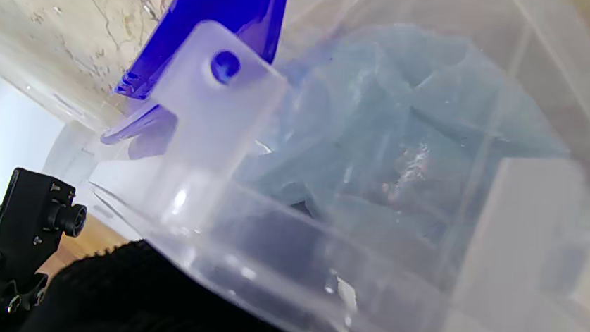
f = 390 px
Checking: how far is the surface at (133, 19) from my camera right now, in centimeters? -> Approximately 20.1 cm.
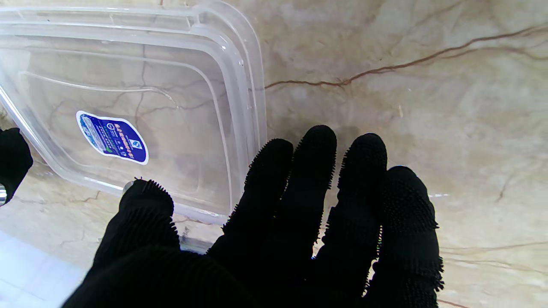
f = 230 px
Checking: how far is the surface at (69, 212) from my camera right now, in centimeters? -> Approximately 31.1 cm.
